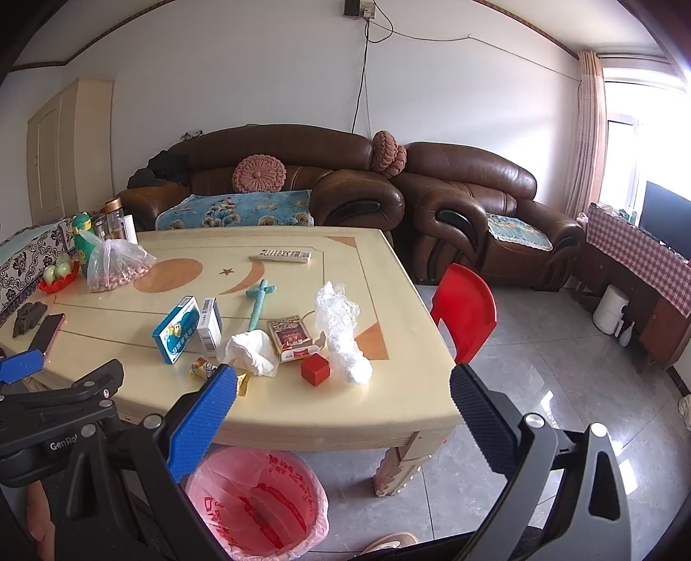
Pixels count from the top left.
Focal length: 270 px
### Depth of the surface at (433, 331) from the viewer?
478 millimetres

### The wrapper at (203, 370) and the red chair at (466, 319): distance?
585 millimetres

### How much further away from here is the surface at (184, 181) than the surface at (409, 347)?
1137 millimetres

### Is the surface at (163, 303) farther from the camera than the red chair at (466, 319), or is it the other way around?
The red chair at (466, 319)

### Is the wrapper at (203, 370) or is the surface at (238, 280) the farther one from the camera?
The surface at (238, 280)

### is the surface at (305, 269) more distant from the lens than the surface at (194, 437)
Yes

